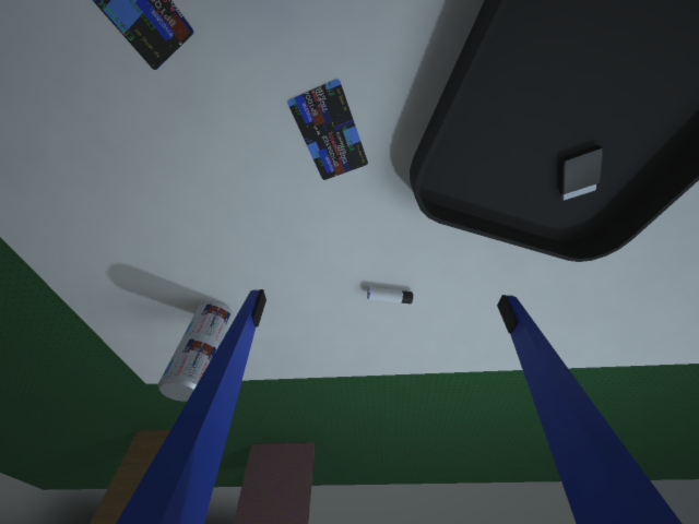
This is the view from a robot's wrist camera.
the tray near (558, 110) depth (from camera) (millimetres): 289
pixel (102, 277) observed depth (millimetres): 436
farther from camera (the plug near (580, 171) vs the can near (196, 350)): can
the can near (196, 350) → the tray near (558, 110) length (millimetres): 489
